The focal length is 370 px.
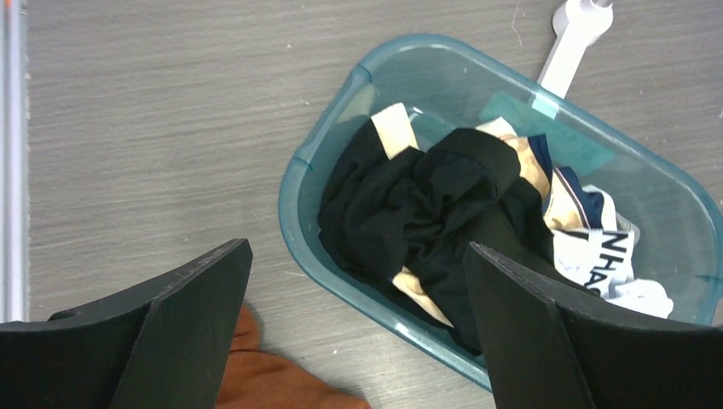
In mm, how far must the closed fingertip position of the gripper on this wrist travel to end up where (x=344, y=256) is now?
170

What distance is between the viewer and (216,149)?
1.248 ft

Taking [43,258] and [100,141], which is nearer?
[43,258]

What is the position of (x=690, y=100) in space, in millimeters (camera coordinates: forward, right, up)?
(440, 397, 129)

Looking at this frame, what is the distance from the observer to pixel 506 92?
0.34 m

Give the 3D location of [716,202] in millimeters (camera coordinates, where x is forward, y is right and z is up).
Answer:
(415, 404, 5)

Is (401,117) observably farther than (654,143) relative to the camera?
No

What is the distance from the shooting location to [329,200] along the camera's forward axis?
345 mm

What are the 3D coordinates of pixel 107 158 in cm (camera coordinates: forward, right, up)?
(36.9, -25.6, 4.9)

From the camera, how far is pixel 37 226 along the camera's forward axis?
0.35 m

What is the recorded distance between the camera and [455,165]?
0.29 metres

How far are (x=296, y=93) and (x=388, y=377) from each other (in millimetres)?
306

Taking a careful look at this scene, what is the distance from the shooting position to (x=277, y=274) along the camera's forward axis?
359 millimetres

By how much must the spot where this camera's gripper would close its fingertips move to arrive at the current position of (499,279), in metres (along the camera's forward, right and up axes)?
(-0.038, 0.044, -0.004)

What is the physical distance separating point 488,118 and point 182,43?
13.39 inches

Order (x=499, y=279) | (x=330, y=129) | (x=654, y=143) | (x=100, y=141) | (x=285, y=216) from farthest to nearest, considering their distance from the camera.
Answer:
1. (x=654, y=143)
2. (x=100, y=141)
3. (x=330, y=129)
4. (x=285, y=216)
5. (x=499, y=279)

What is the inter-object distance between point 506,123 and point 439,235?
6.13 inches

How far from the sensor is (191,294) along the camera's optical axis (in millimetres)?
99

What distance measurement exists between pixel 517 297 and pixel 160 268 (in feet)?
1.14

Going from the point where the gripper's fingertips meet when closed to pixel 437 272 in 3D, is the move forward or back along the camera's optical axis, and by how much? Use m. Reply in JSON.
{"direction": "forward", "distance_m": 0.130}

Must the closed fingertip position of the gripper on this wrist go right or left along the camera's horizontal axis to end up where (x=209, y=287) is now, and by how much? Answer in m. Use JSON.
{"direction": "left", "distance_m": 0.043}

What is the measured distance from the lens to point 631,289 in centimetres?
31.3

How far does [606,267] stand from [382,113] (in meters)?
0.24

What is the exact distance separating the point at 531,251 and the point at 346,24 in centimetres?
31.7

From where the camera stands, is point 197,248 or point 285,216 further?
point 197,248

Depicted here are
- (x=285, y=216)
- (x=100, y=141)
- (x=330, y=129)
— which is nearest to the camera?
(x=285, y=216)

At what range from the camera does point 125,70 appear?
390mm
